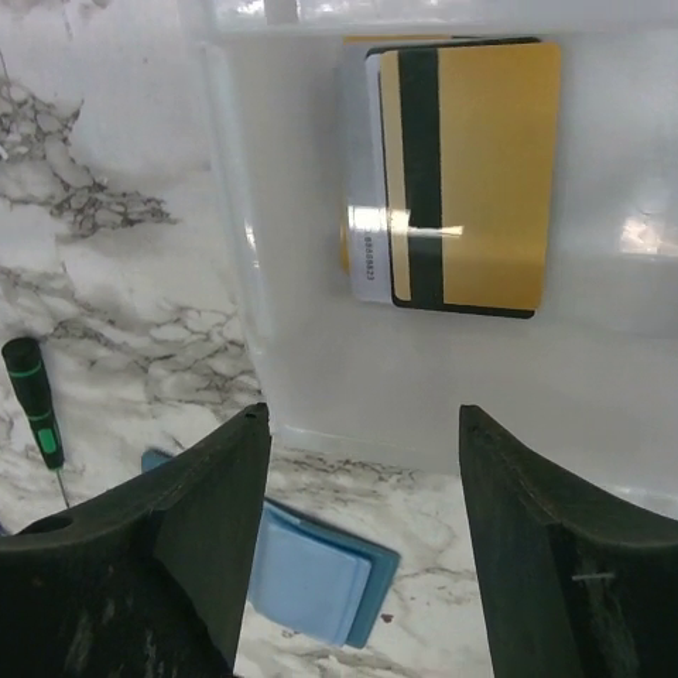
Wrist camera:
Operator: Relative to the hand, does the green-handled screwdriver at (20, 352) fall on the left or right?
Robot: left
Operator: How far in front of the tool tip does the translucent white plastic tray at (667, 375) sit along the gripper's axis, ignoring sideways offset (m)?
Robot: 0.041 meters
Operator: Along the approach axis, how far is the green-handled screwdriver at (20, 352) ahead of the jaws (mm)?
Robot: 109 millimeters
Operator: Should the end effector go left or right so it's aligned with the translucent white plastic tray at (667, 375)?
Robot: right
